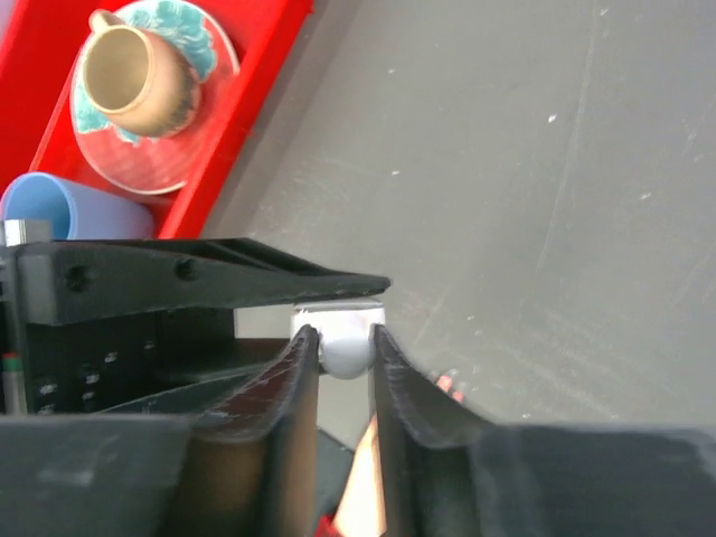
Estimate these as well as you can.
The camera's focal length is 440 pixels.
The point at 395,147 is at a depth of 0.461m.
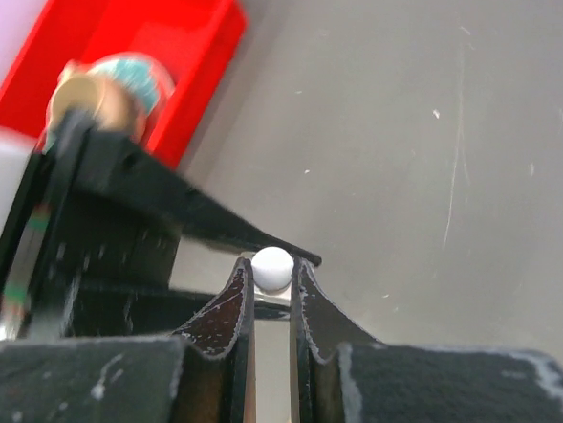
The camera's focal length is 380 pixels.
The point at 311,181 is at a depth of 0.448m.
